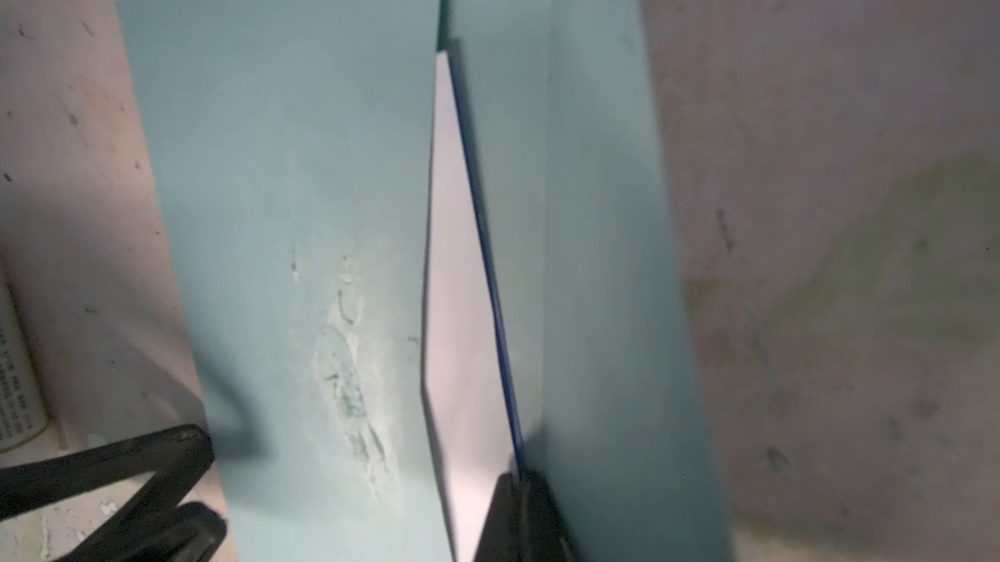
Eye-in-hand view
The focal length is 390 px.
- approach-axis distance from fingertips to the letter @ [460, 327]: 13 mm.
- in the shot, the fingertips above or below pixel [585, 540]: Above.
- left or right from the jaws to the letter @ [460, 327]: Left.
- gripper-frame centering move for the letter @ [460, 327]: Left: 11 mm; up: 36 mm.
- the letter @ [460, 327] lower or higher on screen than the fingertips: Higher.
